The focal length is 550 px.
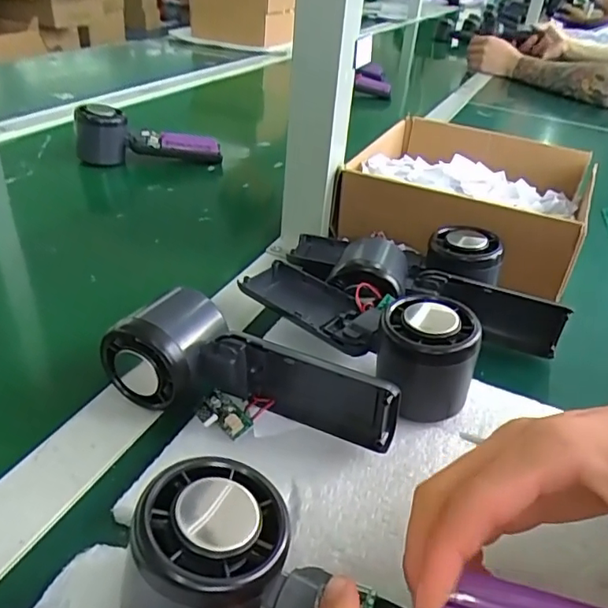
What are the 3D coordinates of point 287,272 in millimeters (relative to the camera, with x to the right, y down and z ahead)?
(-12, -22, 395)

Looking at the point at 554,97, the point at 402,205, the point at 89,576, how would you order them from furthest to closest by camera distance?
the point at 554,97 > the point at 402,205 > the point at 89,576

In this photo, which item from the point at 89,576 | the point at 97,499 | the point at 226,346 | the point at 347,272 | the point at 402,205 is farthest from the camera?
the point at 402,205

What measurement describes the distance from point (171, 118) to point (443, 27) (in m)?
0.930

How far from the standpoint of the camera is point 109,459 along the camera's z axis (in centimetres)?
29.3

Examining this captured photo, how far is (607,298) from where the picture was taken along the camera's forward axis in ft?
1.497

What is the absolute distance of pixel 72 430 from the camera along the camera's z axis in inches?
12.01

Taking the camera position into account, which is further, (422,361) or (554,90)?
(554,90)

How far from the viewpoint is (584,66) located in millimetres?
1114

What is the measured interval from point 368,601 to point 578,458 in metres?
0.094

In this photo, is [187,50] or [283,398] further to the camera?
[187,50]

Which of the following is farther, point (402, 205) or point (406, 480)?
point (402, 205)

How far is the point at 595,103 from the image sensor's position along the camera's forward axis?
111.8 centimetres

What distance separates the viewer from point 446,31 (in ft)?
5.831

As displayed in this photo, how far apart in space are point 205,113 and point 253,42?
213 mm

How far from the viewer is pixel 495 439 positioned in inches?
8.44

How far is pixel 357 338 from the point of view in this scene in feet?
1.079

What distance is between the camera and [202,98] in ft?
4.484

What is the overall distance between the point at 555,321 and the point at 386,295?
116 mm

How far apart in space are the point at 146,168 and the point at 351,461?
19.25 inches

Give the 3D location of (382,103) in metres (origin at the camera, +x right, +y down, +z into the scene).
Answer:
(0.146, -0.374, 1.031)

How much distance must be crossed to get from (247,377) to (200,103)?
48.34 inches

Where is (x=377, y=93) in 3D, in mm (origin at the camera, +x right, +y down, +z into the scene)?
(137, -393, 1029)
